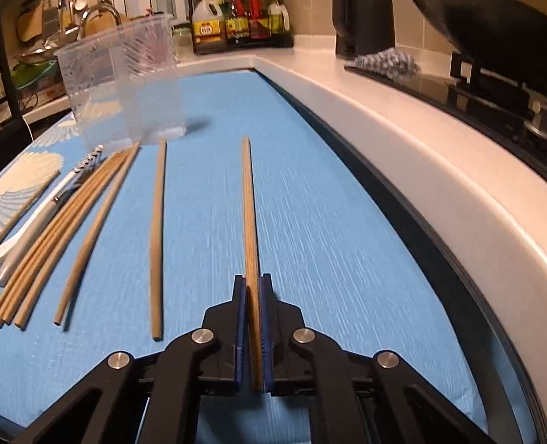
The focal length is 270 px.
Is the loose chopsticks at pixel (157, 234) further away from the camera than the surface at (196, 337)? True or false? True.
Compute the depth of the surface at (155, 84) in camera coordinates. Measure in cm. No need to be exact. About 26 cm.
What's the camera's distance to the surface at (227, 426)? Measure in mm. Close to 82 mm.
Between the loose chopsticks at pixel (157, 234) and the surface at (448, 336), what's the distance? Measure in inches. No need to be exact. Best guess: 7 in.
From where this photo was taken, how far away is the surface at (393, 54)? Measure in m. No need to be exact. 0.46 m, roughly.
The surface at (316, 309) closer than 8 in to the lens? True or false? True.
